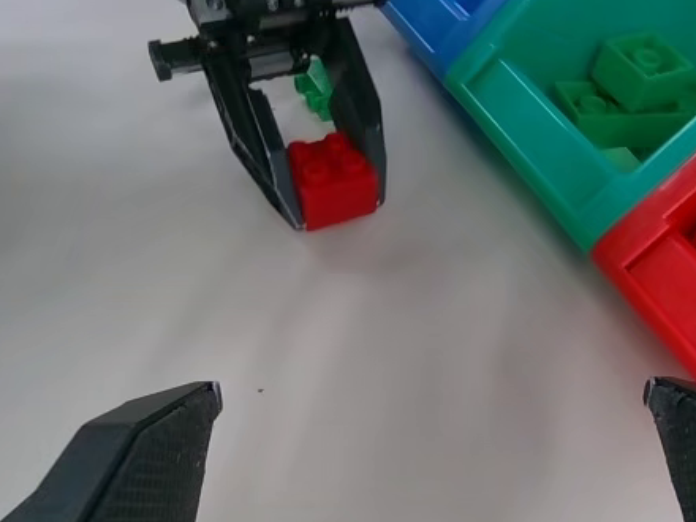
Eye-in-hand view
(1) To get to the red block at 337,179, must the small green block at 639,68 move right or left in the picture?
Solution: left
(2) Please say whether the small green block at 639,68 is too wide for gripper fingers that open to 80 millimeters. Return a boolean.
Solution: false
(3) If you start at the small green block at 639,68 and move toward the red block at 337,179 in the picture, do you go down or up?
Solution: down
